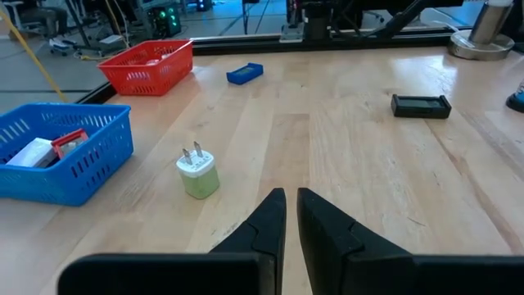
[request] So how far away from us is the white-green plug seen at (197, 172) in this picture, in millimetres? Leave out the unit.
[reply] 231
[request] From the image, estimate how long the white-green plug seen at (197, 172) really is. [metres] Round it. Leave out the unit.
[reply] 0.05
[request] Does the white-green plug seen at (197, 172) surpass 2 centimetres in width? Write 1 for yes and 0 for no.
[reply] 1
